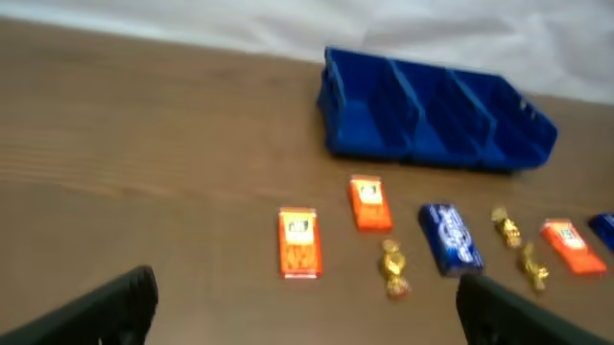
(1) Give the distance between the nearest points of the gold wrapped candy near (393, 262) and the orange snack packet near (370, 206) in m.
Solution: 0.016
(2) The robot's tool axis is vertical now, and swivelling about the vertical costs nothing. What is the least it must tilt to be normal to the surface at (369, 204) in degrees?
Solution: 1
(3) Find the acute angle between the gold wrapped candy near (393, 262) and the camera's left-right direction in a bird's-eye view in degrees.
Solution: 85
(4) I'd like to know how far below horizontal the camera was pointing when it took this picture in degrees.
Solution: 43
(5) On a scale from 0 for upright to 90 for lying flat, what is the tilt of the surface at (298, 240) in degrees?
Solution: 89
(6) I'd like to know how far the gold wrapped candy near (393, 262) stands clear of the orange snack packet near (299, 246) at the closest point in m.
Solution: 0.075
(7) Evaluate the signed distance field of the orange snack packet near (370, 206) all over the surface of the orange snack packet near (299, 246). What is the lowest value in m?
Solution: 0.054
